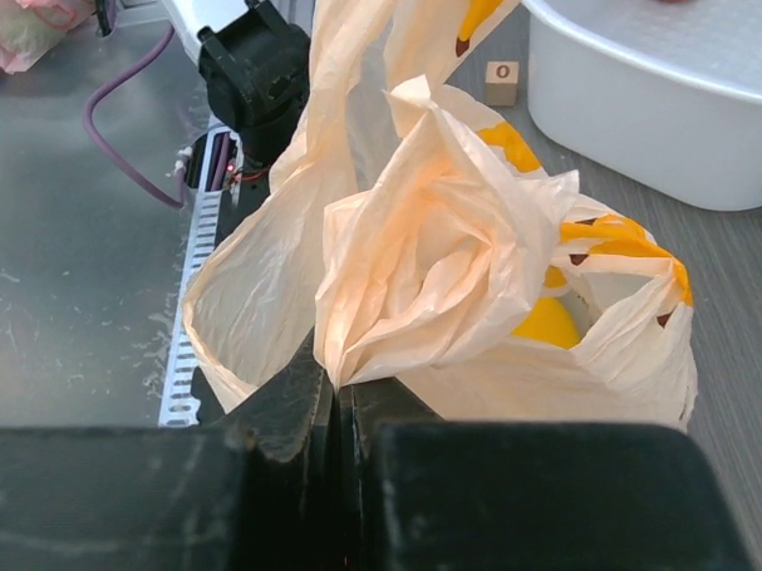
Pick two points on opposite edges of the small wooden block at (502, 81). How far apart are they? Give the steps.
True size ≈ 4.2 cm
Edge pixels: (502, 62), (502, 106)
Apparent size = 106 - 62 = 44 px
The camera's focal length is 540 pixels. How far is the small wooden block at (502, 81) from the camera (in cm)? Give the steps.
Depth = focal length · true size / apparent size = 540 · 4.2 / 44 = 51.5 cm
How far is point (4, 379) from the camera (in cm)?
46.9
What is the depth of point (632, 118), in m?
0.398
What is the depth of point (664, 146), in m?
0.401
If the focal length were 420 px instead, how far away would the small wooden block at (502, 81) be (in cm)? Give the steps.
Depth = focal length · true size / apparent size = 420 · 4.2 / 44 = 40.1 cm
